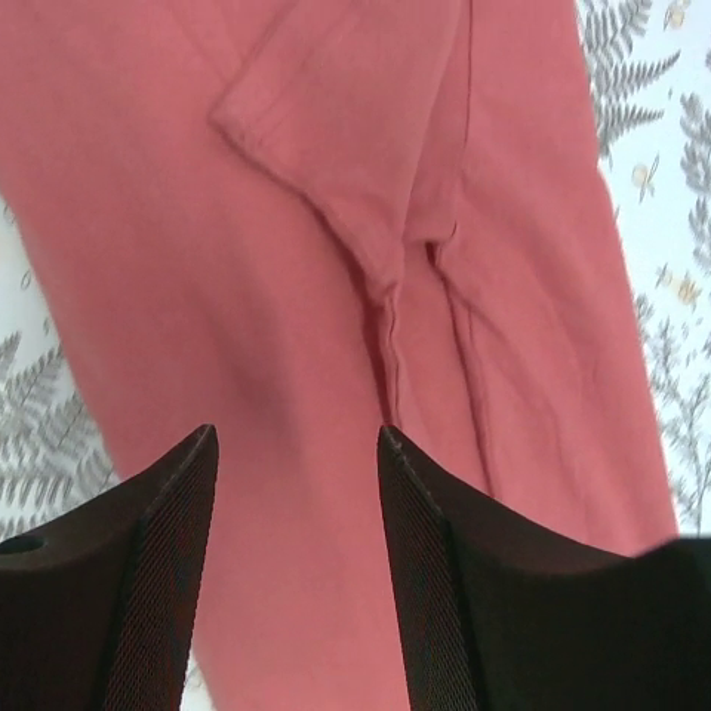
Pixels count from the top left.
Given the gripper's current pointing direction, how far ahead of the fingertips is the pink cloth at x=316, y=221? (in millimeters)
108
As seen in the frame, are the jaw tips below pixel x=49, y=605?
no
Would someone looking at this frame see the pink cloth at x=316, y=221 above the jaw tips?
yes
